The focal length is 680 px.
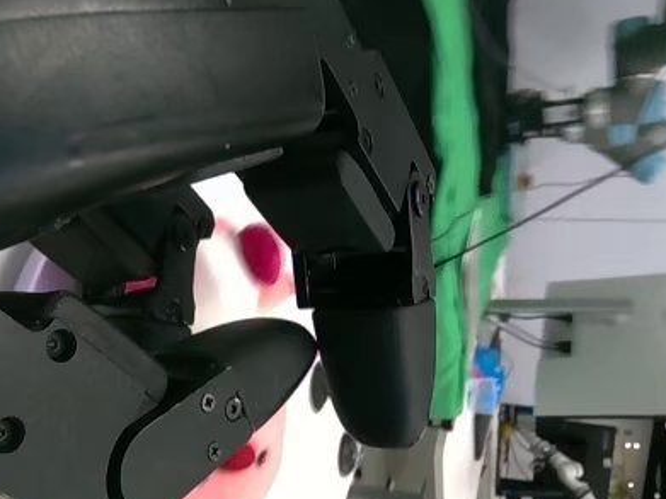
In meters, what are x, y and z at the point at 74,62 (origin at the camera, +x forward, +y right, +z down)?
(0.066, -0.025, -0.018)

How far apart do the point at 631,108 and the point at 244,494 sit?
1198 mm

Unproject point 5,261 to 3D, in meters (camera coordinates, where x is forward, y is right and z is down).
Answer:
(0.327, -0.159, 0.006)

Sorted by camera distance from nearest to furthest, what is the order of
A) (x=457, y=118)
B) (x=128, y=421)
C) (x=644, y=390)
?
(x=128, y=421) → (x=457, y=118) → (x=644, y=390)

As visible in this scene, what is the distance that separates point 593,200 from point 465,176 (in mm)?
1327

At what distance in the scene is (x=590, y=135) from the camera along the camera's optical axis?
1411 millimetres

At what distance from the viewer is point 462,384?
3.832 feet

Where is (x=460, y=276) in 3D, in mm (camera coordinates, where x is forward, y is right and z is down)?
(1123, 212, 46)

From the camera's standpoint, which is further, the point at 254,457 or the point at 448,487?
the point at 448,487

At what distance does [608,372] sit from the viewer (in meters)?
1.518

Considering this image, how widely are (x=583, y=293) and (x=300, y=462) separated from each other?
1260mm

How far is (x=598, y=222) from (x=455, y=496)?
1.257 meters

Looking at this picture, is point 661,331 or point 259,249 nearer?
point 259,249

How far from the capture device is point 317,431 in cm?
76.5

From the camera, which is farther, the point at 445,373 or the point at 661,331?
the point at 661,331

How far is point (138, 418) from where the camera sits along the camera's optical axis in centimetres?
9.7

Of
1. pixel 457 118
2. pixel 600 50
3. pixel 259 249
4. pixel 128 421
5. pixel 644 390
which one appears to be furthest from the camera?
pixel 600 50

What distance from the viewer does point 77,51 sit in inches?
2.61

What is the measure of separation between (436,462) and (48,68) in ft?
4.172

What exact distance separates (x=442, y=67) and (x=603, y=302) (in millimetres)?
1006

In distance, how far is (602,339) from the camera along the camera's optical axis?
161.3cm

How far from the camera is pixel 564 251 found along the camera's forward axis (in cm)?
238.0

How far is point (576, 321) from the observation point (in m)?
1.702
